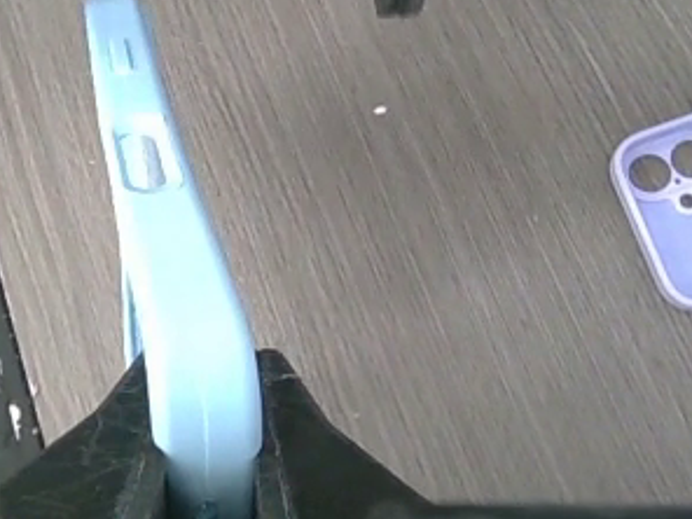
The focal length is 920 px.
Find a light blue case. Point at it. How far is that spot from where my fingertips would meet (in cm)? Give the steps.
Where the fingertips would meet: pixel (213, 371), depth ≈ 14.9 cm
Light blue case: pixel (183, 309), depth ≈ 10.4 cm
Ahead = object depth − fingertip depth = 10.4 − 14.9 = -4.5 cm
Right of the fingertips ≈ -0.3 cm
Down from the fingertips ≈ -1.2 cm
Total distance = √(ahead² + right² + down²) = √((-4.5)² + (-0.3)² + (-1.2)²) = 4.7 cm
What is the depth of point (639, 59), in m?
0.387
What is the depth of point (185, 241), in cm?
11.5
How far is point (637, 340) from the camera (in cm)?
36.3
